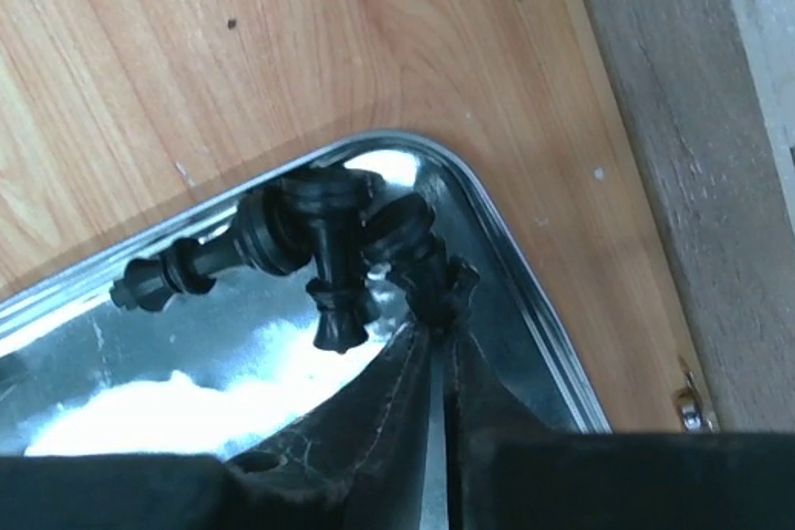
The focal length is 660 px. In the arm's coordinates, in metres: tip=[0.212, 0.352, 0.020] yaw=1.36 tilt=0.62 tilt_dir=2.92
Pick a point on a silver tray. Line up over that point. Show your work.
Silver tray: pixel (88, 379)
Where the gripper would land: (436, 331)
Gap right in the picture ≈ -0.084 m
Gap up in the picture ≈ -0.013 m
Picture right, in the arm's axes = (cos(yaw), sin(yaw)) = (cos(1.36), sin(1.36)) = (0.209, 0.978)
Picture up, in the arm's axes = (-sin(yaw), cos(yaw)) = (-0.978, 0.209)
Move = gap right · picture right + gap up · picture up = -0.084 · (0.209, 0.978) + (-0.013) · (-0.978, 0.209) = (-0.005, -0.085) m
New position = tip + move = (0.212, 0.352) + (-0.005, -0.085) = (0.207, 0.267) m
Distance to move = √((-0.005)² + (-0.085)²) = 0.085 m
Already lined up (within 0.02 m)? 0.085 ≥ 0.02, so no
